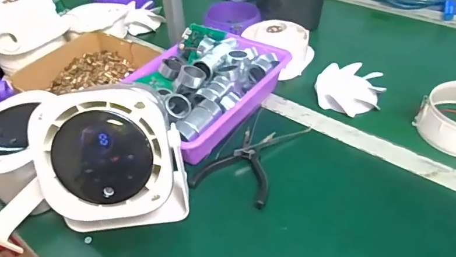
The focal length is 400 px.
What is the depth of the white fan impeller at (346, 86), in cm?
66.9
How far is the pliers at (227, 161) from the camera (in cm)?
57.0
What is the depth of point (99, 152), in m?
0.42
